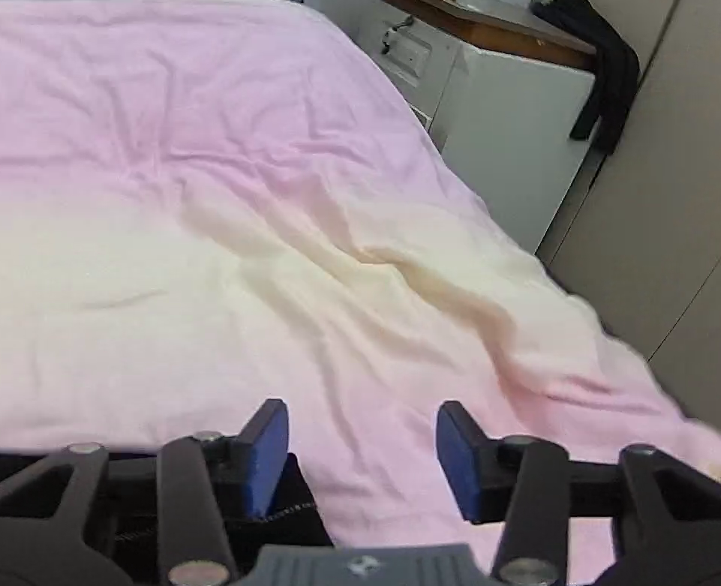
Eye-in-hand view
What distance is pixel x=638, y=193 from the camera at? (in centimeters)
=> 128.4
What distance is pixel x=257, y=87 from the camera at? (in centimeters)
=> 56.0
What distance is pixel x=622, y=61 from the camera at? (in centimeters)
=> 118.6
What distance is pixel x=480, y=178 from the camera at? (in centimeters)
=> 114.8
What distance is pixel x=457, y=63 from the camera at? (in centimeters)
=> 96.4
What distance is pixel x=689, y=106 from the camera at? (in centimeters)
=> 112.1
